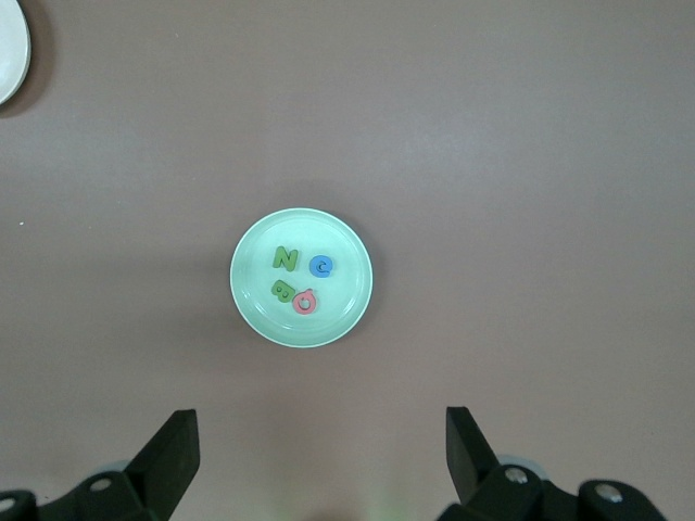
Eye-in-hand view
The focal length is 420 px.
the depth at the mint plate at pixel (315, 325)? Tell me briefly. Looking through the camera, the mint plate at pixel (315, 325) is about 61.1 cm away.
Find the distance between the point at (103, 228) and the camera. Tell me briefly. The z-distance from the camera to the point at (103, 228) is 60.6 cm.
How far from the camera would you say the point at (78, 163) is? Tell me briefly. The depth of the point at (78, 163) is 59.3 cm.
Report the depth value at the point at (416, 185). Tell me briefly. From the lens, the point at (416, 185) is about 58.3 cm away.
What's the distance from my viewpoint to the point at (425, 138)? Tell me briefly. From the lens, the point at (425, 138) is about 57.3 cm away.
